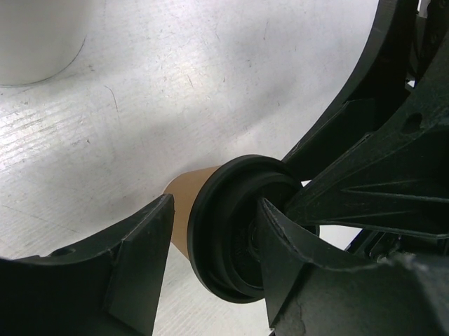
**Question:** What is the projected distance from the fingertips to the white cup along the approach direction in millimeters? Digits only.
**Answer:** 43

**Question:** Does the white cup appear on the left or right relative to the tool tip?
**Answer:** left

